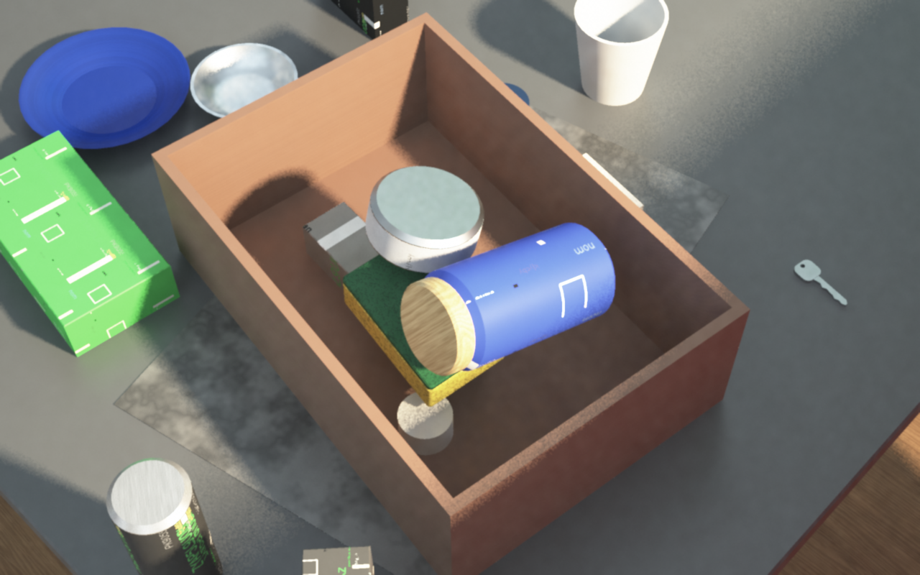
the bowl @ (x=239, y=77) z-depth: 120.2 centimeters
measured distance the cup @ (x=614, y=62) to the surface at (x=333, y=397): 41.6 centimeters
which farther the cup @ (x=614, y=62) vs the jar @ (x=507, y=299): The cup
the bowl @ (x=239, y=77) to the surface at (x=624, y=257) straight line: 42.5 centimeters
